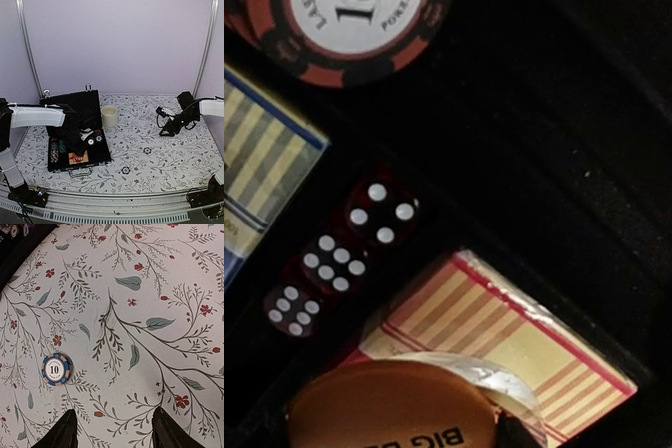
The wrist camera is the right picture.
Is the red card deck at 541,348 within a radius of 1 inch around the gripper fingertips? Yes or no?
no
